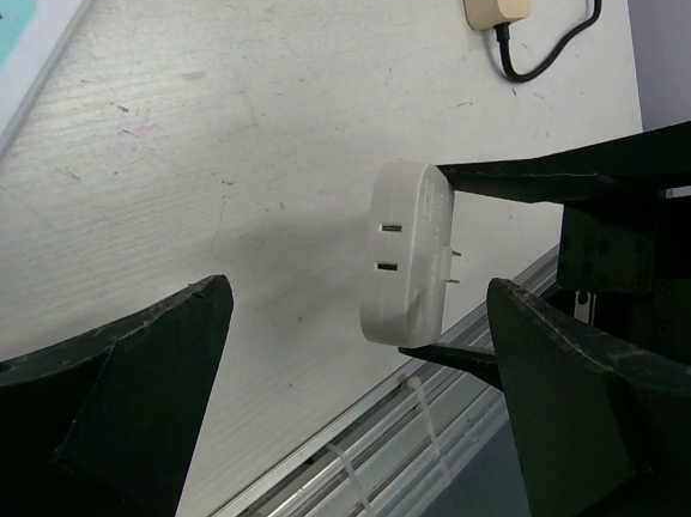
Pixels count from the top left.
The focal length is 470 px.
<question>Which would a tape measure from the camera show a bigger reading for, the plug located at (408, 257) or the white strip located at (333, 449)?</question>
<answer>The white strip</answer>
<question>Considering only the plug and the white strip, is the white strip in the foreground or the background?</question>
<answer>The background</answer>
